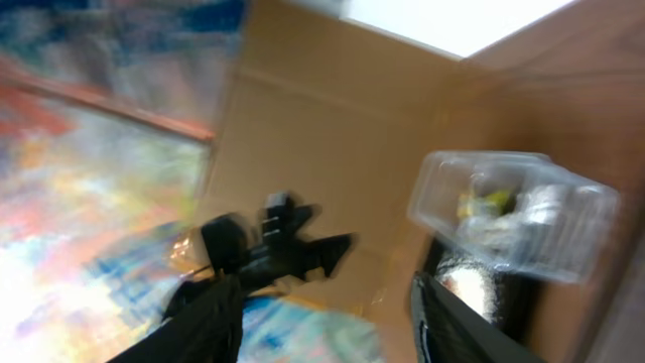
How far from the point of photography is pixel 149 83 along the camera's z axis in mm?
921

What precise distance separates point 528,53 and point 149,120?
93.4cm

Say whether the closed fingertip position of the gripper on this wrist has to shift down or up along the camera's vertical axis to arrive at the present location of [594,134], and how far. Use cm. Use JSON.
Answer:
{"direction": "up", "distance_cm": 8.9}

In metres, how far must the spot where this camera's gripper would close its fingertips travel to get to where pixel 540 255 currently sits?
0.339

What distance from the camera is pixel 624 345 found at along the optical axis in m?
0.289

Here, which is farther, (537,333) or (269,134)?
(269,134)

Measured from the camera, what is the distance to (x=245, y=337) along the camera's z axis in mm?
1016

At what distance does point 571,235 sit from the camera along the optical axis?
13.31 inches

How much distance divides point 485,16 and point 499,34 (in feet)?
0.236

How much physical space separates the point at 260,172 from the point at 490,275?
64.8 cm

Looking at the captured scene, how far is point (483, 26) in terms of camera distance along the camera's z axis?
27.08 inches

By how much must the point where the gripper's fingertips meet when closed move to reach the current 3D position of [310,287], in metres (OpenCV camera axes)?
(-0.026, 0.292, 0.895)

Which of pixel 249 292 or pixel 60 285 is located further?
pixel 60 285

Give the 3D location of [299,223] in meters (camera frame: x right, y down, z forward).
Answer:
(-0.026, 0.058, 0.438)

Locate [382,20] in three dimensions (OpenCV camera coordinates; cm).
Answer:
(16.6, -42.0, 86.0)

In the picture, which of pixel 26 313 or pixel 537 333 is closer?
pixel 537 333

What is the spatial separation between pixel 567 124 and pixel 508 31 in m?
0.328

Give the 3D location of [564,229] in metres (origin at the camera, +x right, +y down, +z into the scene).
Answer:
(0.255, 0.052, 0.337)

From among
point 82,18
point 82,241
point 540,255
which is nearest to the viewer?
point 540,255

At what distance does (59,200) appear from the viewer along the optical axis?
945 millimetres

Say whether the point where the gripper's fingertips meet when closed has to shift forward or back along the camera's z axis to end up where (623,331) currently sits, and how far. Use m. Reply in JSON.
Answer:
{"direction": "forward", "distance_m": 0.197}

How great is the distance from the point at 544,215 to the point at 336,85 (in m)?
0.681

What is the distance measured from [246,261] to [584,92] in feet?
1.702

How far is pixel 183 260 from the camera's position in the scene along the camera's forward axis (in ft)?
3.179

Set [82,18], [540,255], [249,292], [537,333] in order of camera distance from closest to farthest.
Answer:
[540,255]
[537,333]
[249,292]
[82,18]

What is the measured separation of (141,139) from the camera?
0.940 metres

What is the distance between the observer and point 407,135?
0.935m
